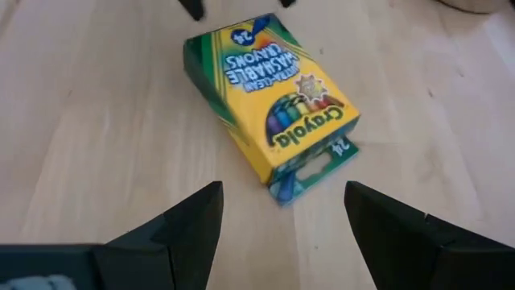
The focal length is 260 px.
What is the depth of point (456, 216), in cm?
17.3
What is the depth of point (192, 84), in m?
0.178
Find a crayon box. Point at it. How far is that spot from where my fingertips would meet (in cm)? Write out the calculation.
Where the fingertips would meet: pixel (284, 191), depth ≈ 10.9 cm
Crayon box: pixel (286, 113), depth ≈ 15.0 cm
Ahead = object depth - fingertip depth = 15.0 - 10.9 = 4.1 cm
Right of the fingertips ≈ 0.6 cm
Down from the fingertips ≈ -3.8 cm
Total distance = sqrt(ahead^2 + right^2 + down^2) = sqrt(4.1^2 + 0.6^2 + (-3.8)^2) = 5.6 cm
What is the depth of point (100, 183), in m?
0.140
